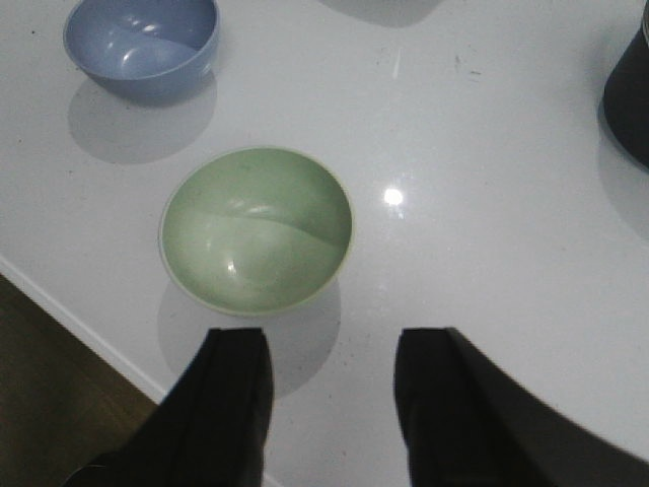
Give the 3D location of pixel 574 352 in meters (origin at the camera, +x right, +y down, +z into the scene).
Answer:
(0.180, 0.086, 0.359)

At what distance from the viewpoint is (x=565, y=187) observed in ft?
1.39

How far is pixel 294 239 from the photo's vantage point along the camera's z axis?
0.39 metres

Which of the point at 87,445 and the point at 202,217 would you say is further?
the point at 87,445

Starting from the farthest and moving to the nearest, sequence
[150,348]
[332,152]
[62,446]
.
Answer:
[62,446]
[332,152]
[150,348]

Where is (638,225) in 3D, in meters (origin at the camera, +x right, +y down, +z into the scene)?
(0.256, -0.005, 0.407)

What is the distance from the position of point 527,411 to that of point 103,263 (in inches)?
14.78

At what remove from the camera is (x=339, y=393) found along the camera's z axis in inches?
13.68

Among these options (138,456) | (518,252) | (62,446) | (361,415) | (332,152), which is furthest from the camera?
(62,446)

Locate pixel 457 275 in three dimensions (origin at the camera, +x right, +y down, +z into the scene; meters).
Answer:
(0.106, 0.034, 0.387)

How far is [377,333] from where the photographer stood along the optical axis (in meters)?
0.37

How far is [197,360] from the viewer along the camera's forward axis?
0.10m

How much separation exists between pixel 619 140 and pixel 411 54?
205mm

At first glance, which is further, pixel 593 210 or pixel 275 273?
pixel 593 210

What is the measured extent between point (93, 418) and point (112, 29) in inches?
34.70

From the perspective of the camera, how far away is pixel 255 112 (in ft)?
1.53

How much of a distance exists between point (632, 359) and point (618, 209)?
0.12 metres

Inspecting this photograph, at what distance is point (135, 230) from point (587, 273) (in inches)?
14.10

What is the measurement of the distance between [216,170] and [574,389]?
29.4 centimetres

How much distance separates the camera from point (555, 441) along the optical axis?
7.2 centimetres

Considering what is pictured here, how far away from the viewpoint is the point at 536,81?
480 mm

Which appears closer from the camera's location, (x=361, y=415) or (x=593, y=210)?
(x=361, y=415)

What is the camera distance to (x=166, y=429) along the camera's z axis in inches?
3.14
